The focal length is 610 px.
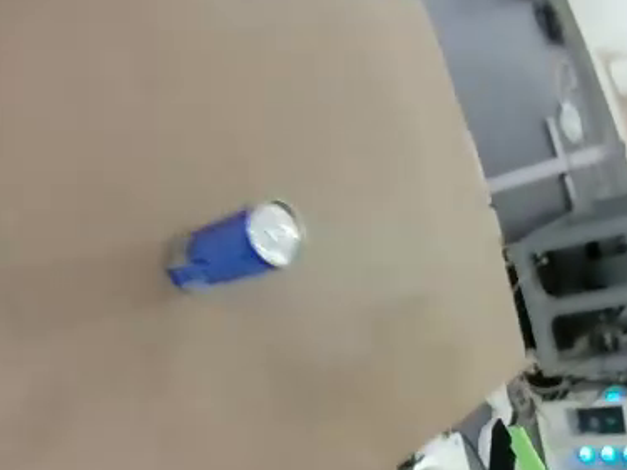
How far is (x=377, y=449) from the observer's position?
2.108 feet

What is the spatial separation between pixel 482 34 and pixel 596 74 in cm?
119.5

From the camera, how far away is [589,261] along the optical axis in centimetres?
265.0

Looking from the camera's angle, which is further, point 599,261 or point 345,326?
point 599,261

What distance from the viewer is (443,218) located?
80.8 centimetres

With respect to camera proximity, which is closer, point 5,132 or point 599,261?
point 5,132

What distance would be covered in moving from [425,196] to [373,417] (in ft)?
0.988

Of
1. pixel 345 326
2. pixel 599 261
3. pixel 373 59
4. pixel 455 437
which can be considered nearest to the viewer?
pixel 345 326

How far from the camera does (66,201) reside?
1.541 feet

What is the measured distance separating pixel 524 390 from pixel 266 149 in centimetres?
245.4

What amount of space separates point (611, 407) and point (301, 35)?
7.832ft

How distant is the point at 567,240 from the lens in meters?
2.601

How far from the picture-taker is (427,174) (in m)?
0.804

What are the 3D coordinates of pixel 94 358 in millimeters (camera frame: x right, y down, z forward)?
(-176, 97, 457)

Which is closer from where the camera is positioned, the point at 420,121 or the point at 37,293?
the point at 37,293

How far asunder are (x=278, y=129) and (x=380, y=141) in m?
0.164

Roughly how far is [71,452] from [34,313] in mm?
113

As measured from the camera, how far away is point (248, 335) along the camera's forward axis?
56.0 centimetres

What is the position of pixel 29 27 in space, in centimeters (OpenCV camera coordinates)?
(-24.7, -18.9, 47.5)

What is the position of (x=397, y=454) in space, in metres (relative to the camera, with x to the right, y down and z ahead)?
(0.099, 0.252, 0.665)

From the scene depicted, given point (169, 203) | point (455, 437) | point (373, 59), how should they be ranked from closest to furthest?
point (169, 203)
point (373, 59)
point (455, 437)

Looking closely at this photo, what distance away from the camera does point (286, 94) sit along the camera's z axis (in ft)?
2.159

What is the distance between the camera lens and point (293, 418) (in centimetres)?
57.6
